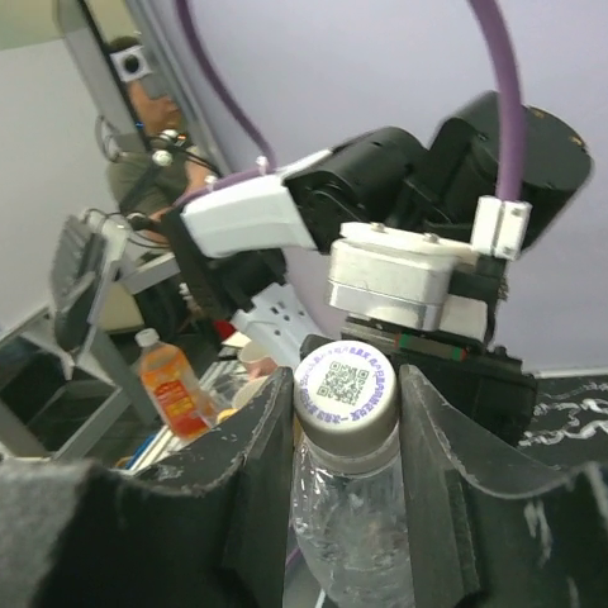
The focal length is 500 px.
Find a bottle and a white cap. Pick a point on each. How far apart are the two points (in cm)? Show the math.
Bottle: pixel (186, 408), depth ~ 86.0 cm
White cap: pixel (346, 404), depth ~ 12.7 cm
Offset in the image plane ~ 32.3 cm
Depth offset = 86.0 - 12.7 = 73.3 cm
Straight-line distance = sqrt(offset in the image plane**2 + depth offset**2) = sqrt(32.3**2 + 73.3**2) = 80.1 cm
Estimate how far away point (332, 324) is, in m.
0.90
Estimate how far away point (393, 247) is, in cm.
17.1
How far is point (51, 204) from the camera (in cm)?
218.3
